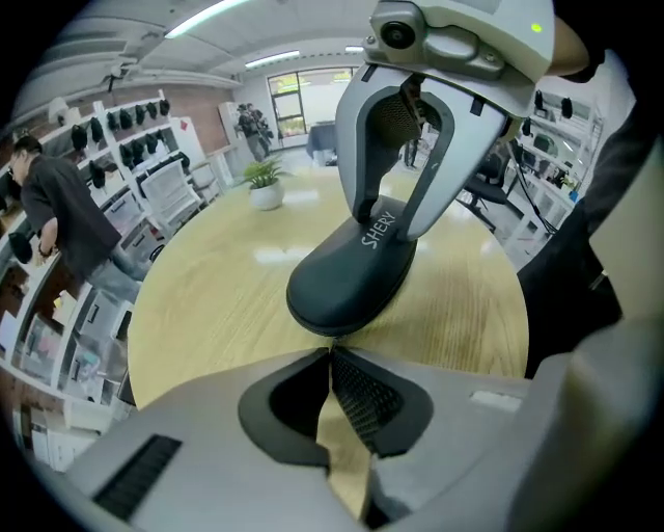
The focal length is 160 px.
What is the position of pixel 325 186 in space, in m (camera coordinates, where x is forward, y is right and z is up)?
(0.306, -0.012, 0.172)

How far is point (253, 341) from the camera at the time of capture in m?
0.120

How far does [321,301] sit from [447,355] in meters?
0.111

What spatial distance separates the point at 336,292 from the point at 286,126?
21.094 feet

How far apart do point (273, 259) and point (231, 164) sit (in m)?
4.643

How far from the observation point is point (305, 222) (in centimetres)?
22.3

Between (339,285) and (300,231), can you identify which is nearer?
(339,285)

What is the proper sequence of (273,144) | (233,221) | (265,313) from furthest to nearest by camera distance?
(273,144) > (233,221) > (265,313)

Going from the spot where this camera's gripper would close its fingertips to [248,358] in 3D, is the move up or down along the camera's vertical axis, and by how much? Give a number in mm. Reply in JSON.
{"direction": "down", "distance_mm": 22}

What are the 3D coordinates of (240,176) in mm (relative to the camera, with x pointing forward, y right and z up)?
(3281, -2276, 2327)

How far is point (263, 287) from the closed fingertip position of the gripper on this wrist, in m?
0.098

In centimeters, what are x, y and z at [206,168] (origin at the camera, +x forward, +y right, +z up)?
(179.4, -190.6, 153.9)

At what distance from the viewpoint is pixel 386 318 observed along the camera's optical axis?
0.406ft

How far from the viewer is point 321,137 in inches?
52.16

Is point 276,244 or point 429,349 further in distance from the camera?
point 276,244

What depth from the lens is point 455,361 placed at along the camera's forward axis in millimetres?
94

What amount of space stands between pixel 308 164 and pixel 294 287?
364.8 cm

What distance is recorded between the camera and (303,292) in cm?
9.6

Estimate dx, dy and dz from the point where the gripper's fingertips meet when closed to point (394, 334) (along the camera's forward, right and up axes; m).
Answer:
(0.005, 0.043, 0.001)

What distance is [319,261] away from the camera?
0.338 feet

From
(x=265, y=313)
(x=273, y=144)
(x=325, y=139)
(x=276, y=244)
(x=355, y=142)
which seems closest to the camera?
(x=355, y=142)

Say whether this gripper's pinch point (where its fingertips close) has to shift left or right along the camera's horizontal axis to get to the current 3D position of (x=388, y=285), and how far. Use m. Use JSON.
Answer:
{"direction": "right", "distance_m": 0.030}

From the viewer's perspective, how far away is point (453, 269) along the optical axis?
14.9 centimetres

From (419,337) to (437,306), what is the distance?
3.7 cm

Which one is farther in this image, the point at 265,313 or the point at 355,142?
the point at 265,313

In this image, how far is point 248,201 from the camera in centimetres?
30.1

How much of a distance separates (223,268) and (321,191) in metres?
0.221
